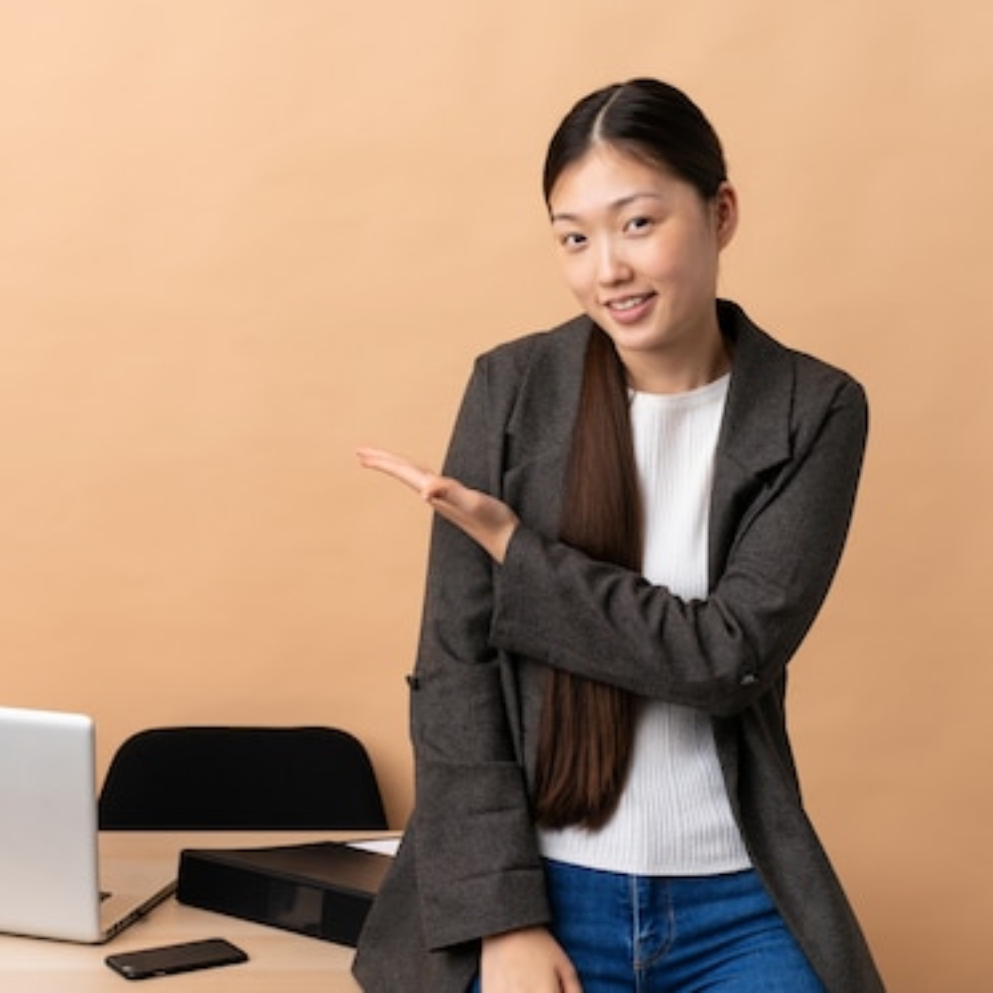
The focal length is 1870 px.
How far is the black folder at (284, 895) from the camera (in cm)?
241.2
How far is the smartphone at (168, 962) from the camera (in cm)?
225.0
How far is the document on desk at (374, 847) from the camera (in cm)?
260.4
